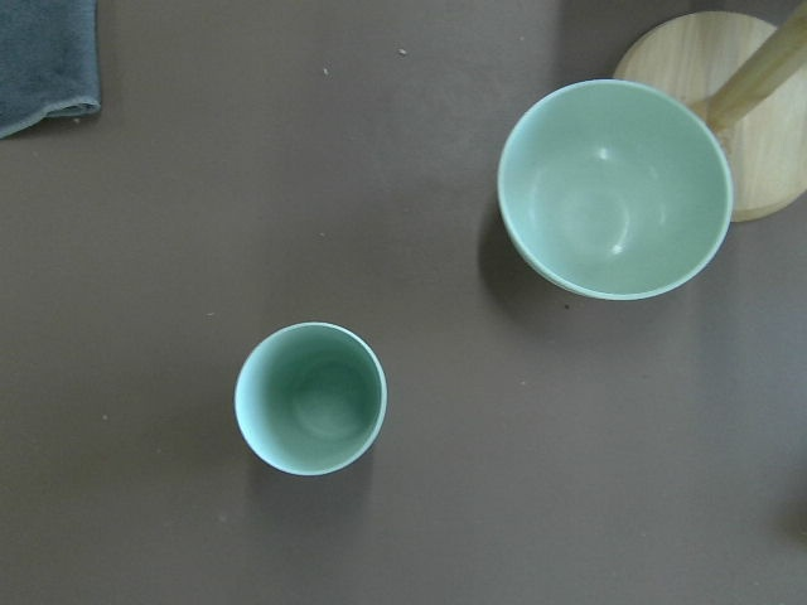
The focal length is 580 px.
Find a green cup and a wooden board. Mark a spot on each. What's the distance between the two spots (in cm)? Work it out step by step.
Green cup: pixel (312, 385), depth ≈ 37.5 cm
Wooden board: pixel (685, 57), depth ≈ 39.8 cm
Difference in the image plane ≈ 33.5 cm
Depth difference = 39.8 - 37.5 = 2.3 cm
Total distance = √(difference in the image plane² + depth difference²) = √(33.5² + 2.3²) = 33.6 cm
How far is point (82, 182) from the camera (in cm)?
40.5
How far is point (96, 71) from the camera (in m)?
0.412
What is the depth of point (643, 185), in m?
0.377
